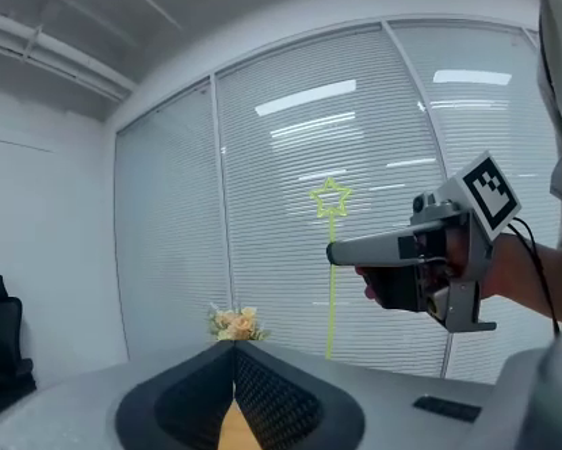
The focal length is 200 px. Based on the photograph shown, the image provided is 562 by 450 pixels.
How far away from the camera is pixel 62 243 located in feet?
3.416

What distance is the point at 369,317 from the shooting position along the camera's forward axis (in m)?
0.888

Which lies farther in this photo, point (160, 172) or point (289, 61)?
point (160, 172)

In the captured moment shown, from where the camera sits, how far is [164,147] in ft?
4.156

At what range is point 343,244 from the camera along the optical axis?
0.201 metres

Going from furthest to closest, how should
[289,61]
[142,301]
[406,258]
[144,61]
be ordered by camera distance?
[144,61], [142,301], [289,61], [406,258]

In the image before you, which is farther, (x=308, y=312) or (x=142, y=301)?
(x=142, y=301)

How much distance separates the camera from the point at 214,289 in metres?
1.077

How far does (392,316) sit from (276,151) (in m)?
0.971

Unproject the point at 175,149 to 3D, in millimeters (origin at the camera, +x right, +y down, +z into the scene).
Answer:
(-699, -534, 1236)

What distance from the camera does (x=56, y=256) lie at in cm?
97.0

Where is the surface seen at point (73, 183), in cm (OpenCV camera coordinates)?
(-175.3, -40.9, 119.0)

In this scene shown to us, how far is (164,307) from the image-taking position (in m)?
1.166

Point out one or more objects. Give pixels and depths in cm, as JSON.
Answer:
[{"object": "star stick", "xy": [332, 201], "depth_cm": 97.3}]

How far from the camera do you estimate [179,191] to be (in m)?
1.197

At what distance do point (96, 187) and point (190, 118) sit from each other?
1.155 meters

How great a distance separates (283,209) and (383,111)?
69.9cm

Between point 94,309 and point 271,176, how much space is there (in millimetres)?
1793
